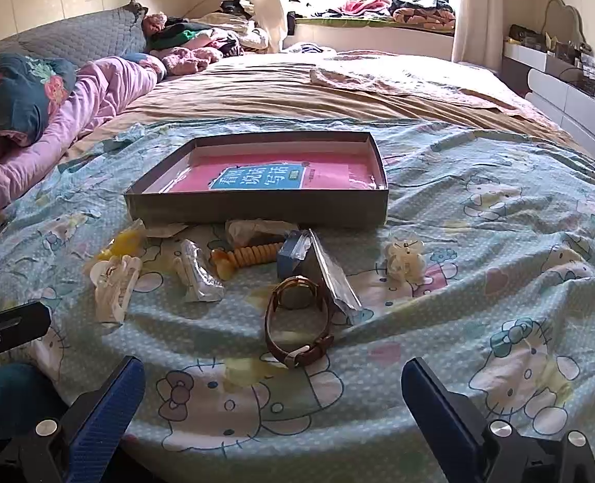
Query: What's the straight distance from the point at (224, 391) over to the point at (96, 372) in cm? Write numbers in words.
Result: Thirteen centimetres.
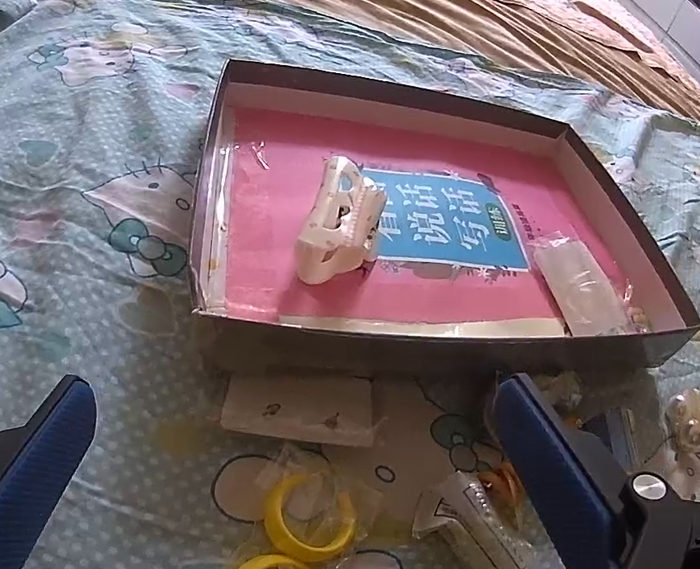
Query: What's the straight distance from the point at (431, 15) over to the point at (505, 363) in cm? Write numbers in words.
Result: Forty-nine centimetres.
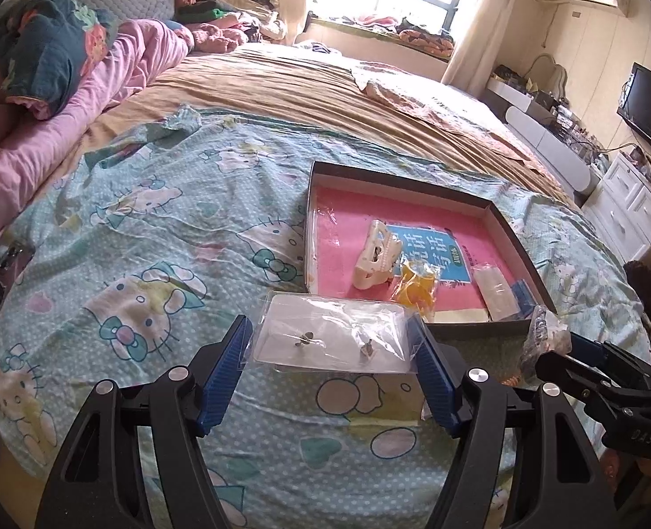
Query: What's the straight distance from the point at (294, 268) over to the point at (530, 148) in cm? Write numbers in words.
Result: Two hundred twelve centimetres.
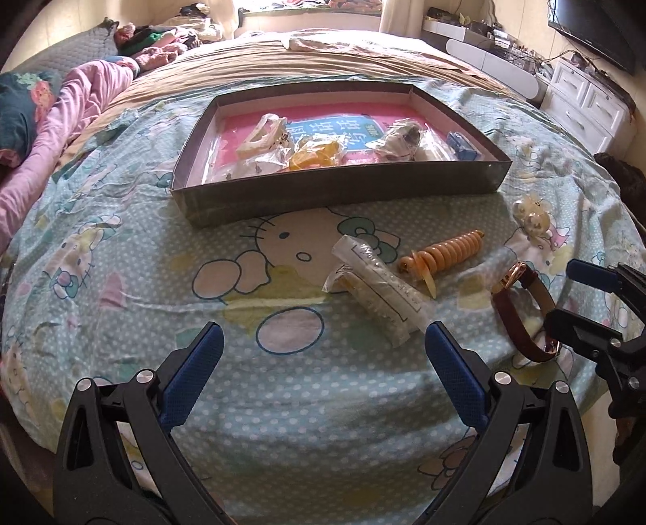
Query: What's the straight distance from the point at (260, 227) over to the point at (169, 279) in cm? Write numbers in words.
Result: Eight centimetres.
